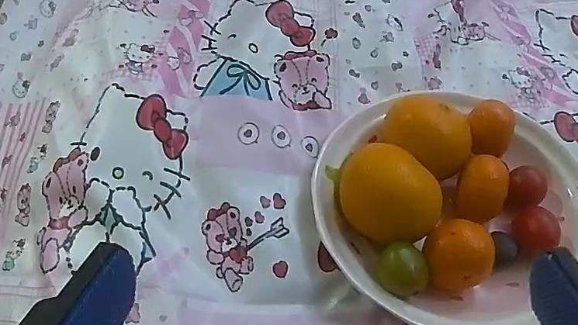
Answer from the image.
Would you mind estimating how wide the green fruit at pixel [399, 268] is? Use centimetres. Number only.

2.8

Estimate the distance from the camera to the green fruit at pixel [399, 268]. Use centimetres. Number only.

25.0

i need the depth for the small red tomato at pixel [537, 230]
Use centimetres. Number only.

27.9

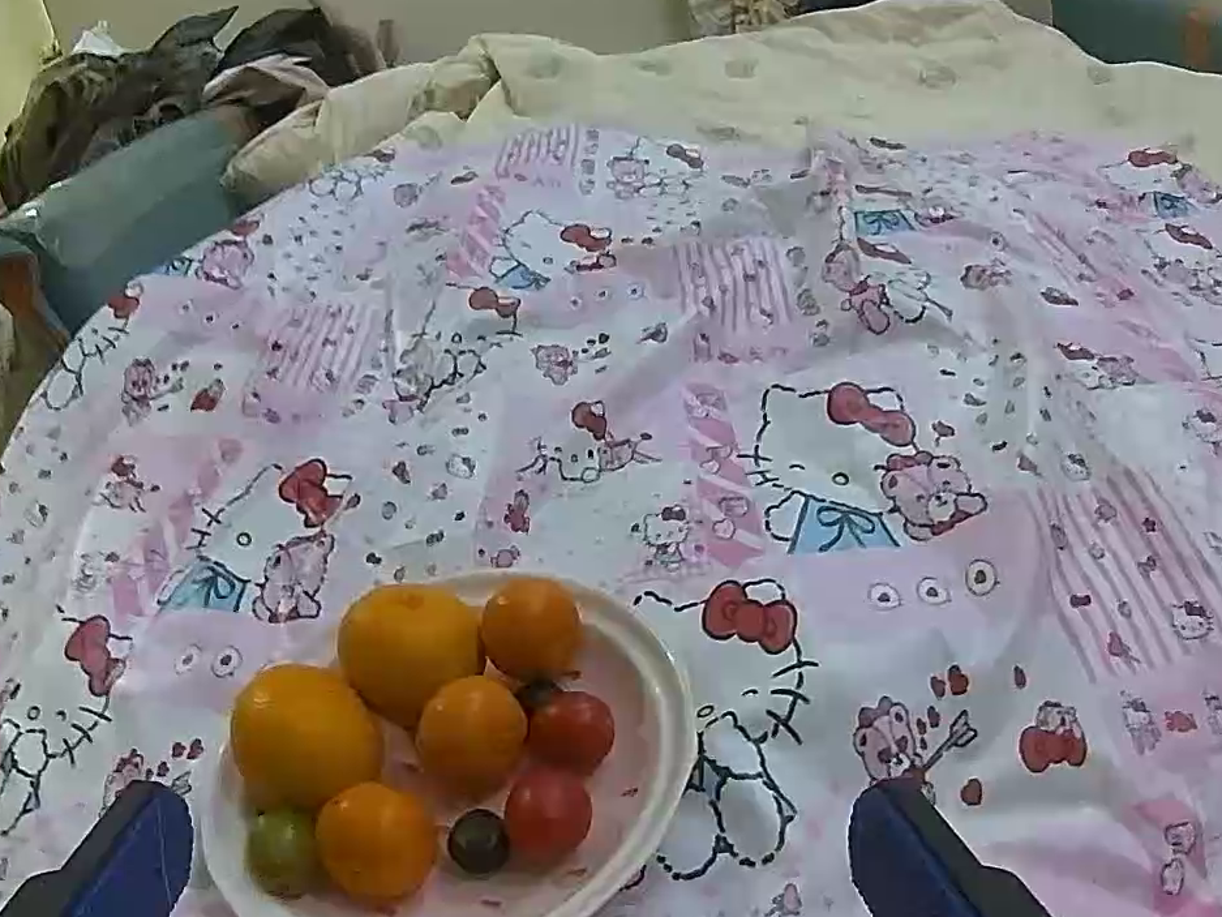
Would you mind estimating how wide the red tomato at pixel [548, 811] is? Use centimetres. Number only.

3.0

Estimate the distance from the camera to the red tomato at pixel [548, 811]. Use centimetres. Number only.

26.7

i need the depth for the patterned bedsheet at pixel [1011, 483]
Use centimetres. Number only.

32.1

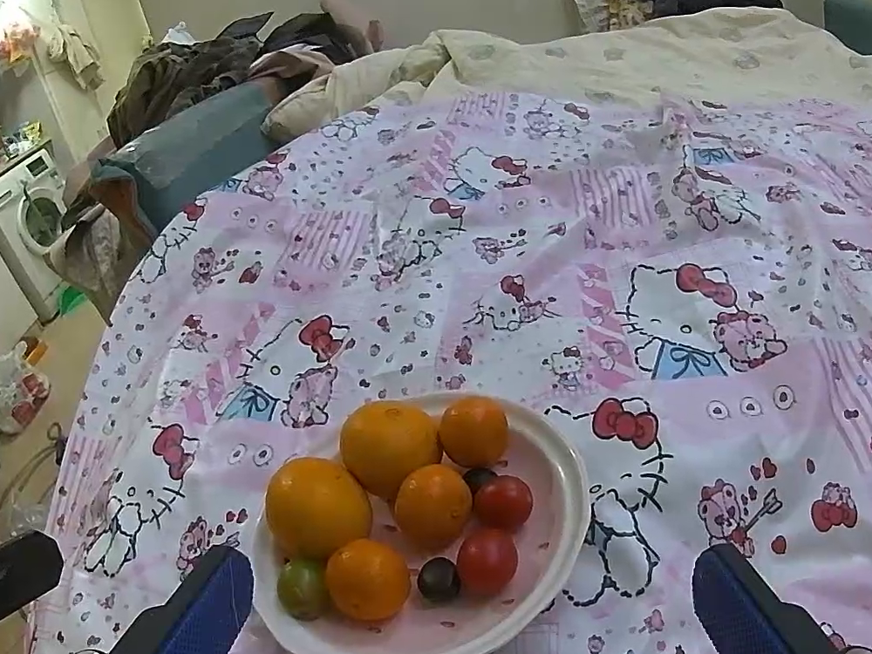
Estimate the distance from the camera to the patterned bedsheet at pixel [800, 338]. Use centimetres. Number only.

31.2

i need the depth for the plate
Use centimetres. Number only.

24.9

